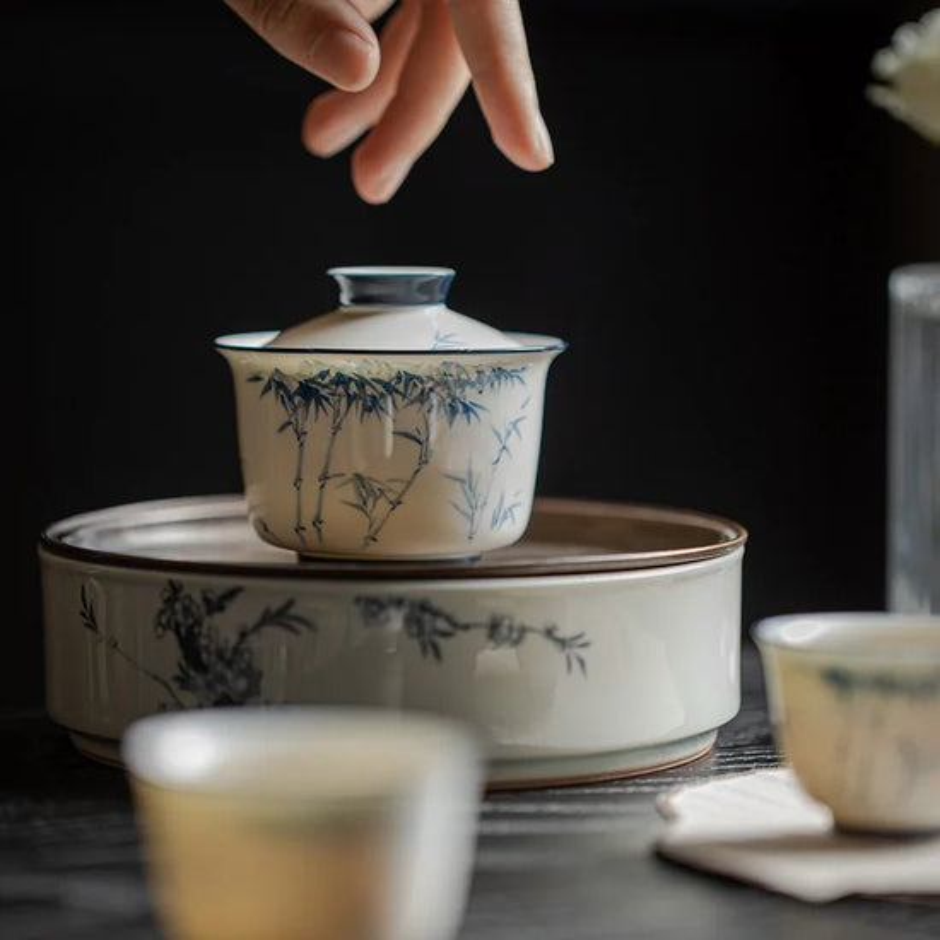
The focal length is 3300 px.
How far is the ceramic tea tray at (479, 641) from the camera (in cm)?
86.9
